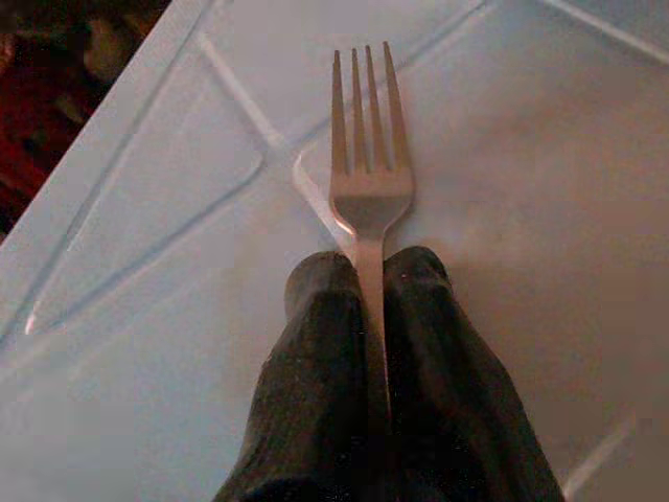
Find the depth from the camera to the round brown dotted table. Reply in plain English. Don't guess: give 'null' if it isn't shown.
null

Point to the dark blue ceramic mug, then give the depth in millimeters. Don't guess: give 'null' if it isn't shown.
null

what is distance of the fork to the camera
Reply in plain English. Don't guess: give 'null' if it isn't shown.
Looks like 116 mm.

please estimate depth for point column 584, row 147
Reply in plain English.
111 mm.

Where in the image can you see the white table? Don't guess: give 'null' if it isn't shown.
column 543, row 157

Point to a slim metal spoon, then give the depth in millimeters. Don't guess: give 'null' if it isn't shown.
null

